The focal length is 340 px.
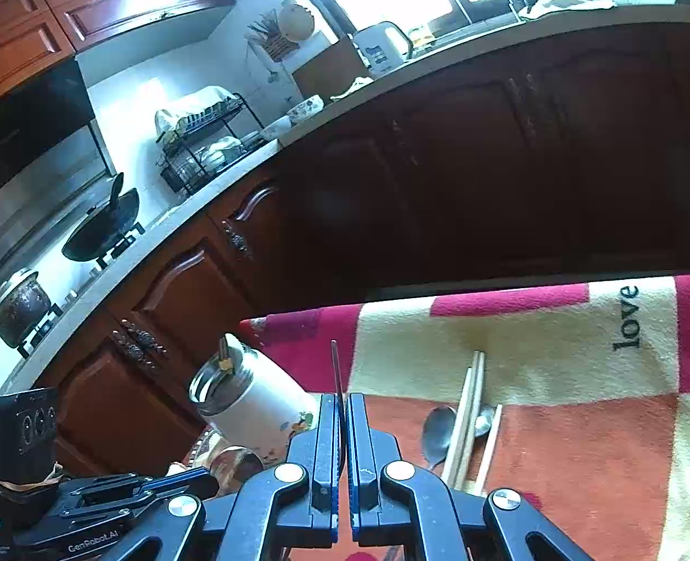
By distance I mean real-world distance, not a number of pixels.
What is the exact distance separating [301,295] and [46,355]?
83.2cm

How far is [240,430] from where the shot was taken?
292 millimetres

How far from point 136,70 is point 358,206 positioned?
1332 millimetres

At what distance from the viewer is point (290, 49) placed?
1372 millimetres

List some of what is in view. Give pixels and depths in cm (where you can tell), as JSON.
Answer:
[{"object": "dish rack", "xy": [209, 146], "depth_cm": 130.0}, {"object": "long counter", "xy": [440, 64], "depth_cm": 69.3}, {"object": "wok", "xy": [105, 234], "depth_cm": 84.4}, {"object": "steel hood", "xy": [16, 213]}]

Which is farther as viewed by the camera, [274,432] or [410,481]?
[274,432]

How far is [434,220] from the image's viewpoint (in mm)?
1050

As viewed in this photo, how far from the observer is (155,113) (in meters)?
1.181

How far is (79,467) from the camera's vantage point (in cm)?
56.1

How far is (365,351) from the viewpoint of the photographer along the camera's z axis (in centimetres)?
37.9

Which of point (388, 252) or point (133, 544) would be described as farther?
point (388, 252)

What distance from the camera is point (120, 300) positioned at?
72.3 centimetres

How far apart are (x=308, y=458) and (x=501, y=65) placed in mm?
867

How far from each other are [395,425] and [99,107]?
1680mm

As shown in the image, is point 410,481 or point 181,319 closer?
point 410,481

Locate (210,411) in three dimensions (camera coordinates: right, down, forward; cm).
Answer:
(-12.7, 12.1, 28.6)

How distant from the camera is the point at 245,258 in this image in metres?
1.013

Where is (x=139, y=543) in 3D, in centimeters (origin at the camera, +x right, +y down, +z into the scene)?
(-4.3, 5.4, 4.5)
